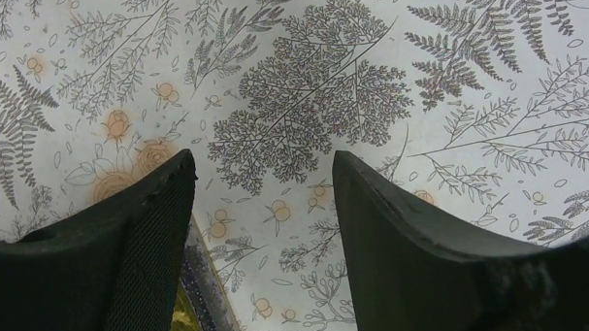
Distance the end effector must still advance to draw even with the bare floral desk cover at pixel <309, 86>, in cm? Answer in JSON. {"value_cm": 11.7}
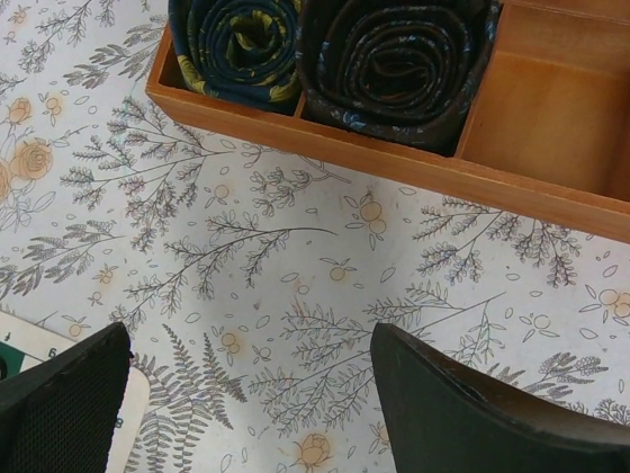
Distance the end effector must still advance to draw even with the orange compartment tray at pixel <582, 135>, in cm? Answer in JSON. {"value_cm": 15.0}
